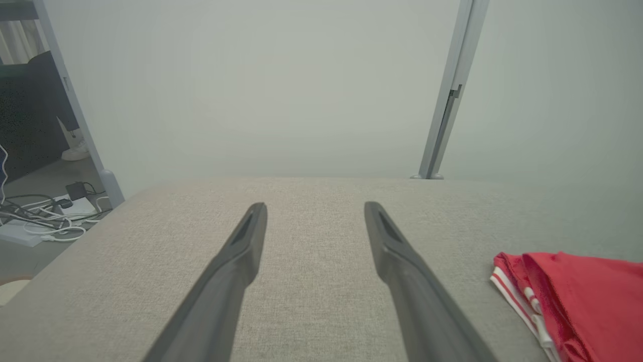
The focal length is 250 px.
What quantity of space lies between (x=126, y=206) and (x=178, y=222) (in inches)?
5.00

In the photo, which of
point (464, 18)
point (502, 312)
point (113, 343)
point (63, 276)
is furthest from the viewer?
point (464, 18)

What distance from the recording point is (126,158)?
72.2 centimetres

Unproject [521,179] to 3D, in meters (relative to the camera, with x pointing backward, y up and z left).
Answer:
(-0.771, 0.040, -0.644)

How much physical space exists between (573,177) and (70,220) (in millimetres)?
1788

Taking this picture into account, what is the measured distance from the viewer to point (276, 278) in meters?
0.240

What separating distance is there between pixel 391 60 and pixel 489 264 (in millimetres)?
542

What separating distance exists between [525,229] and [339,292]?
27.4cm

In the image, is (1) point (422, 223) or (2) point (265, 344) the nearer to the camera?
(2) point (265, 344)

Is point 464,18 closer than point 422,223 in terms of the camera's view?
No

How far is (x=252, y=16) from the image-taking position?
0.561 meters

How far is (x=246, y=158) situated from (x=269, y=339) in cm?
60.8

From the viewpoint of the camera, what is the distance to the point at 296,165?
74.5cm

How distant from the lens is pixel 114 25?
0.551 metres

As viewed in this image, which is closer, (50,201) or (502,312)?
(502,312)

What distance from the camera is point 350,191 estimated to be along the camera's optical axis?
405mm

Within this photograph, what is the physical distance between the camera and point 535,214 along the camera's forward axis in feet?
1.157

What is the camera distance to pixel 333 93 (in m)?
0.648

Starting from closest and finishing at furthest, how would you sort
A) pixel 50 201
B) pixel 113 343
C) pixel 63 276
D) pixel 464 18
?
1. pixel 113 343
2. pixel 63 276
3. pixel 464 18
4. pixel 50 201

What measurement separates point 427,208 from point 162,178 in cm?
76.3

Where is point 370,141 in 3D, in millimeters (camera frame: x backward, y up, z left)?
(-714, 146, -143)

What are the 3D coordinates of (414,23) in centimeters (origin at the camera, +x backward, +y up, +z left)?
(-57.6, 40.5, -22.4)

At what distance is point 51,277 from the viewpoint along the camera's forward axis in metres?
0.247
